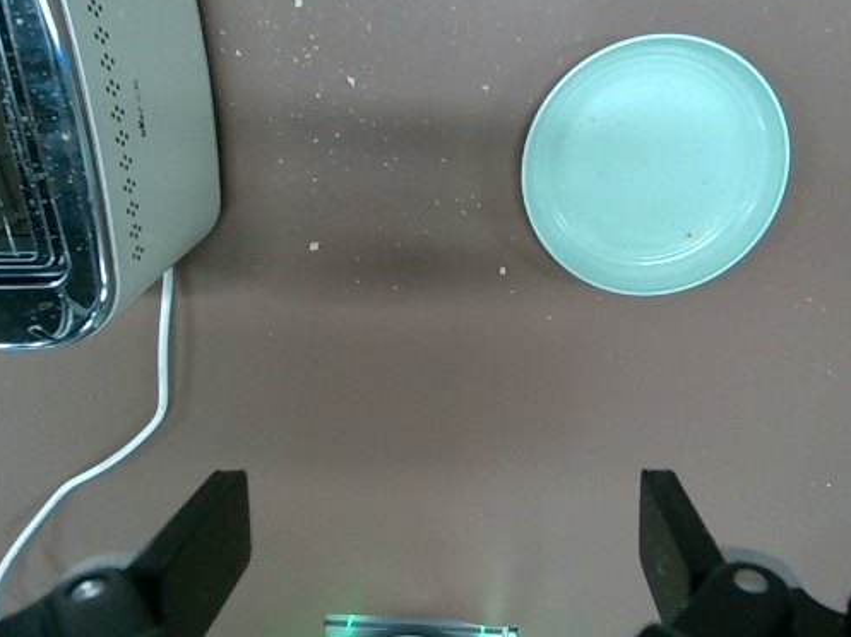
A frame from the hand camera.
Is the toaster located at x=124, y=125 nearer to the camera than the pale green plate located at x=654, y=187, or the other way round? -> toaster
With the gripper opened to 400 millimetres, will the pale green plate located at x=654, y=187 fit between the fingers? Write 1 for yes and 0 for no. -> 1
